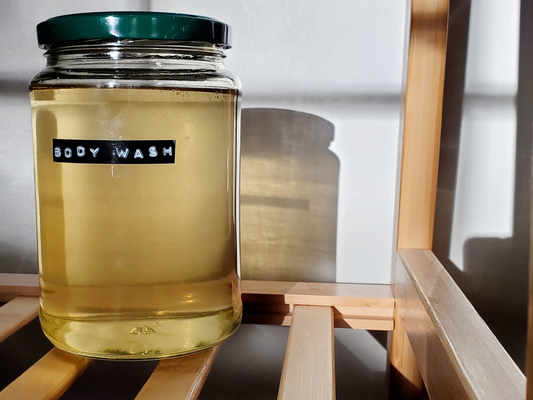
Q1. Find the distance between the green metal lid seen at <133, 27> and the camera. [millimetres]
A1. 307

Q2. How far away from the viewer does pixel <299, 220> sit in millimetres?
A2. 470

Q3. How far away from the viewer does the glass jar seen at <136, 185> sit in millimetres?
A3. 326

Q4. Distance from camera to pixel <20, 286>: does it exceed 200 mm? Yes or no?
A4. yes

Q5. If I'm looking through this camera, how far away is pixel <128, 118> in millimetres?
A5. 320

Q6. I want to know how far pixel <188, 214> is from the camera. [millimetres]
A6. 336

